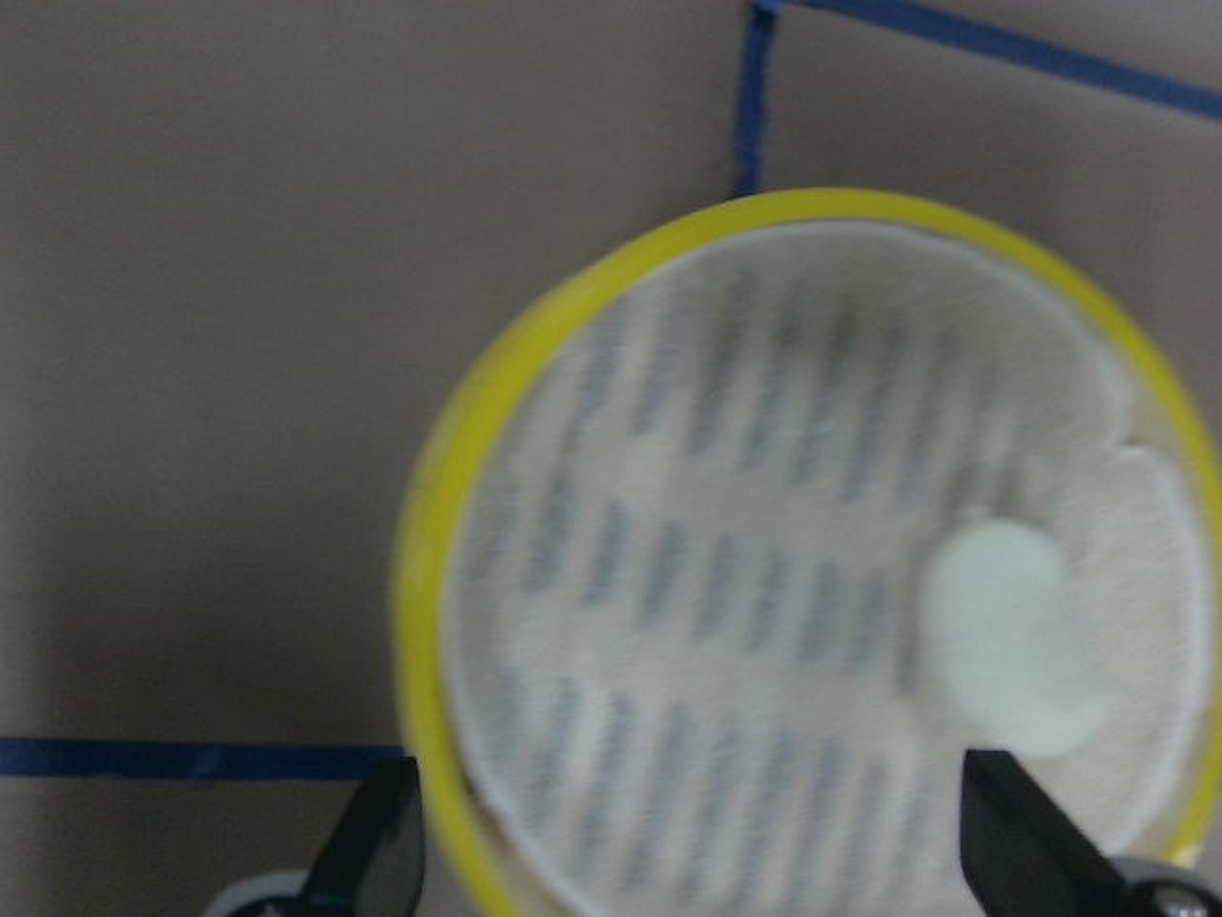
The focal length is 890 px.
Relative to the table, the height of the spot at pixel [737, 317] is 22 millimetres.
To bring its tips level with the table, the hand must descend 104 millimetres.
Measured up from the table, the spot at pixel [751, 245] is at 31 millimetres.
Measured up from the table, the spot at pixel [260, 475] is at 0 millimetres.
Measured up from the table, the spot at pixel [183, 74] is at 0 millimetres.
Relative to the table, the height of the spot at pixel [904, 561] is 24 millimetres.
